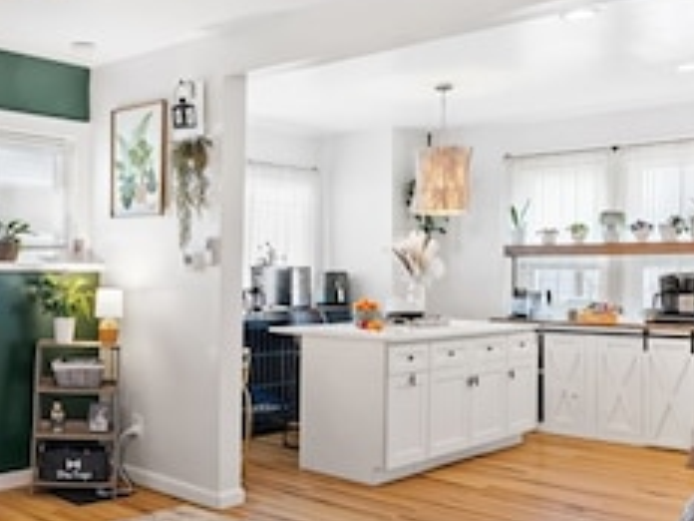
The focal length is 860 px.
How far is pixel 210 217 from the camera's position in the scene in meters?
4.82

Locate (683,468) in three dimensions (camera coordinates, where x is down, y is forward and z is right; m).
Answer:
(1.40, 6.41, 2.12)

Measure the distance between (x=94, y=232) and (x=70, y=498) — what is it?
67.2 inches

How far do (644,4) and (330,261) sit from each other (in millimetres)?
4325

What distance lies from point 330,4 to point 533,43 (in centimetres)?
175

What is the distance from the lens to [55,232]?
5.30m

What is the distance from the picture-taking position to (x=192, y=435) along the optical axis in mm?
4848

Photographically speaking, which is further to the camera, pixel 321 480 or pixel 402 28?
pixel 321 480

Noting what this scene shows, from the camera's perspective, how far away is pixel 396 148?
836cm

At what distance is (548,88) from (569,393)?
7.81ft

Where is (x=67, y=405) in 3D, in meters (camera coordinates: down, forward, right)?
(0.88, 4.96, -1.69)

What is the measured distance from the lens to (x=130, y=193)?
5.14m

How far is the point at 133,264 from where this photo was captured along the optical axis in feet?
16.9

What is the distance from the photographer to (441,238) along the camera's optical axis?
8.62 meters

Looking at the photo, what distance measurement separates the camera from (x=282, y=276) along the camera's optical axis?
25.0 ft

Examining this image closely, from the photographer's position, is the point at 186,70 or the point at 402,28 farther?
the point at 186,70

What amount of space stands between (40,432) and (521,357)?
3.76 metres

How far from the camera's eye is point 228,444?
4758 millimetres

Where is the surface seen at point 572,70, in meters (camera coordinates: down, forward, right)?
(-1.26, 6.48, 1.42)

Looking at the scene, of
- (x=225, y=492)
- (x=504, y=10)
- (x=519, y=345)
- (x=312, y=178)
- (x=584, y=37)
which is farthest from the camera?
(x=312, y=178)

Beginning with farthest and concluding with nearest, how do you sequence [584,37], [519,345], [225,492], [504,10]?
[519,345] → [584,37] → [225,492] → [504,10]

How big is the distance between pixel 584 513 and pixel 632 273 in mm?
3414
